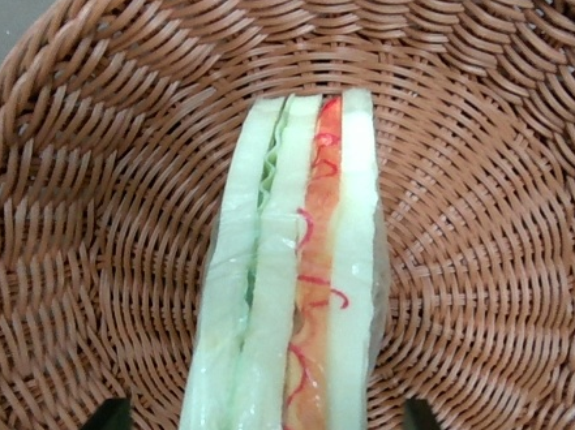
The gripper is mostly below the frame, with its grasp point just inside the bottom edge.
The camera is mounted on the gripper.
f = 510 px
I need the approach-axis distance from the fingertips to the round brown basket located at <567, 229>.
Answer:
6.1 centimetres in the pointing direction.
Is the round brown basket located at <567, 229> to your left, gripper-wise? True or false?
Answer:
false
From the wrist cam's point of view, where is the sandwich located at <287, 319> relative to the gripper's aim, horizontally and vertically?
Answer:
Correction is 0.6 centimetres to the right and 3.6 centimetres up.
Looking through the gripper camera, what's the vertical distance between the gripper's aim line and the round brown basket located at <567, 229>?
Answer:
Around 5.1 centimetres up, I think.
